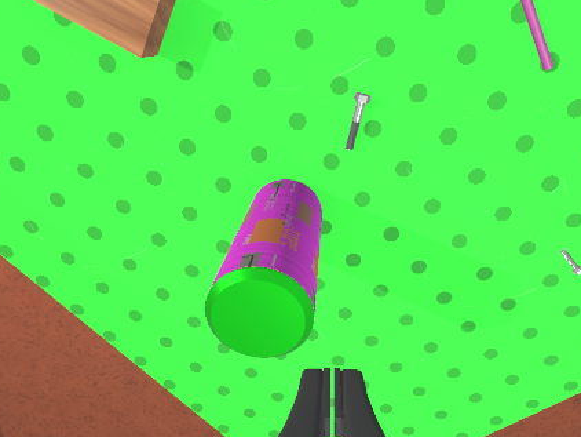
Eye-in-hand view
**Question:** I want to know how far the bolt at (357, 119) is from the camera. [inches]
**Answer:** ~11.1 in

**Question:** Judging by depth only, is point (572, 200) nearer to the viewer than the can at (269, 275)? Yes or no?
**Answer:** No

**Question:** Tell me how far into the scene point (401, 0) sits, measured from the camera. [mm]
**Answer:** ~258 mm

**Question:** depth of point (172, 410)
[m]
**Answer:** ~1.537 m

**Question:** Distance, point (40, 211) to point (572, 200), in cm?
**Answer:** ~40.2 cm

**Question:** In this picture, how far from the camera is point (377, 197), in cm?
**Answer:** ~31.0 cm

